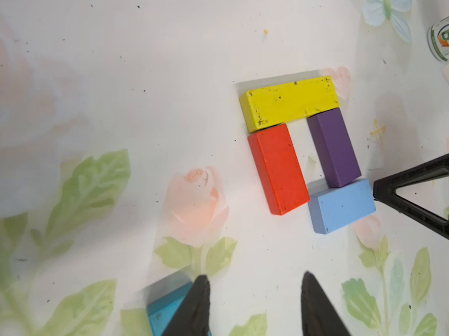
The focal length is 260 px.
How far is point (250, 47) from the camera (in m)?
0.225
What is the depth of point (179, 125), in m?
0.187
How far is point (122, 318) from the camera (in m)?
0.153
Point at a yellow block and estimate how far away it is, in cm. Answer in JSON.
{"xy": [272, 105], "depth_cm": 20.6}
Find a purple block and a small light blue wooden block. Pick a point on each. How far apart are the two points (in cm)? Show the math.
Purple block: at (327, 127), depth ≈ 22.5 cm
Small light blue wooden block: at (338, 206), depth ≈ 21.6 cm
Gap across the image ≈ 6.2 cm
Depth gap = 22.5 - 21.6 = 0.9 cm
Straight-line distance = √(gap across the image² + depth gap²) = √(6.2² + 0.9²) = 6.3 cm
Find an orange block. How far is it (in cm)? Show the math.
Pixel: (272, 148)
Edge pixels: (266, 129), (291, 209)
Apparent size = √((291 - 266)² + (209 - 129)²) = 84 px
Physical size ≈ 5.9 cm
Depth = focal length × physical size / apparent size = 260 × 5.9 / 84 = 18.3 cm
